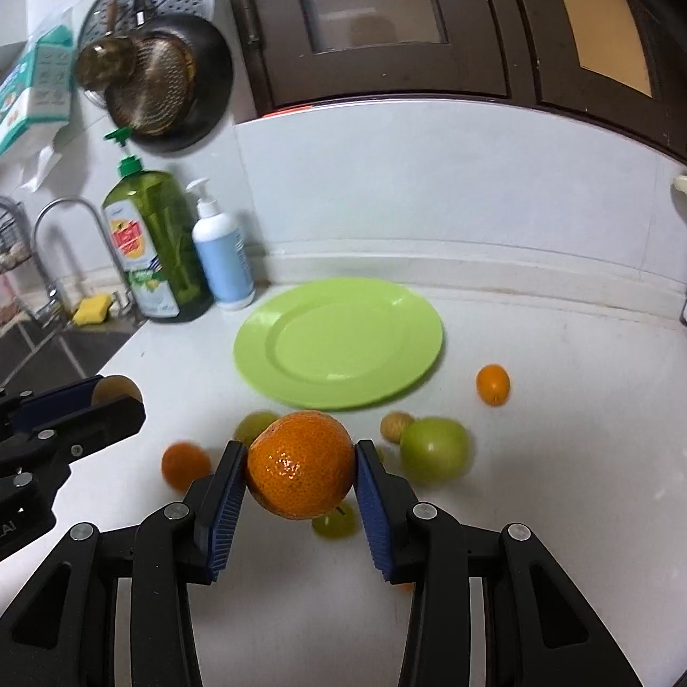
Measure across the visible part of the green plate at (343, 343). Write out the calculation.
Physical span ≈ 21.4 cm
Edge pixels: (235, 362), (441, 326)
Span in pixels = √((441 − 235)² + (362 − 326)²) = 209 px
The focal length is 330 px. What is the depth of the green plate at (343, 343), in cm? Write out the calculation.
Distance from the camera = focal length × physical span / span in pixels = 330 × 21.4 / 209 = 33.8 cm
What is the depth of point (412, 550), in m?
0.067
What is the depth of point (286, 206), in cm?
41.8
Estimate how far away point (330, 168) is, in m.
0.363
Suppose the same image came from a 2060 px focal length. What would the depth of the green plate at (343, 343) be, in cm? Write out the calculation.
Distance from the camera = focal length × physical span / span in pixels = 2060 × 21.4 / 209 = 210.9 cm
